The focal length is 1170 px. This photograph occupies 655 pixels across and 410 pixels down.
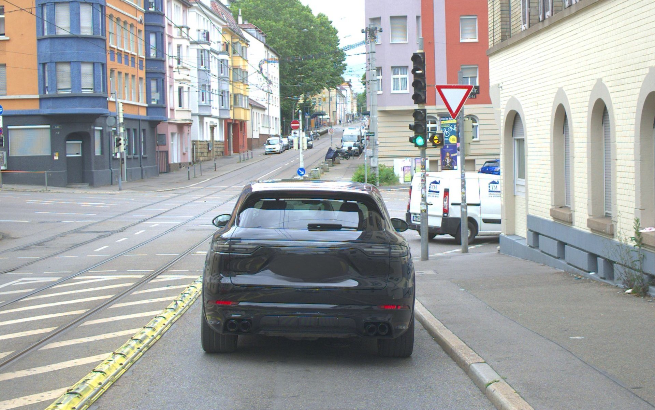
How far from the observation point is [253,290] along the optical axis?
9.92 m

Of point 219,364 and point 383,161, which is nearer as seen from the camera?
point 219,364

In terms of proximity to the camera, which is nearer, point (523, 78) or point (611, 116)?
point (611, 116)

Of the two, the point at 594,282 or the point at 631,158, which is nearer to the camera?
the point at 631,158

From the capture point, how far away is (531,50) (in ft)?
74.5

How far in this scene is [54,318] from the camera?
14.1 meters

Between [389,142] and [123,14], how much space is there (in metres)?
19.4

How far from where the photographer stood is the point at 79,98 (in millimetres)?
65748

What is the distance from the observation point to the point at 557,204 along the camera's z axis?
20699mm

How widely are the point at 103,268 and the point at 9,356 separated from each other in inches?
443

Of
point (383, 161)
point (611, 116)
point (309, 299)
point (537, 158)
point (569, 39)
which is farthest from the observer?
point (383, 161)

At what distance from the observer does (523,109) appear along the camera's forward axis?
23940 millimetres

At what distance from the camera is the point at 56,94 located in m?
65.9

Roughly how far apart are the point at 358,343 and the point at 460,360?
128 centimetres

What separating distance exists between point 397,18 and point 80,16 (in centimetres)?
2225

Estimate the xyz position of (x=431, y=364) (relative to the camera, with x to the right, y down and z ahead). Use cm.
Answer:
(99, 153, 1099)

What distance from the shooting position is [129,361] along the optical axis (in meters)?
10.2

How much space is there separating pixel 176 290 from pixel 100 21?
50.7 metres

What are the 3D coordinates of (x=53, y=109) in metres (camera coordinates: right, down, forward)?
(-15.50, -5.17, 66.55)

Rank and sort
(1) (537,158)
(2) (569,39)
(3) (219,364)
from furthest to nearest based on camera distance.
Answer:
(1) (537,158)
(2) (569,39)
(3) (219,364)

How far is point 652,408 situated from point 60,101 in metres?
61.1

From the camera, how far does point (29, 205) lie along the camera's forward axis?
47.9 meters

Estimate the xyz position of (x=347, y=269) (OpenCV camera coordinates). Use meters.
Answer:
(0.18, 0.58, 9.89)
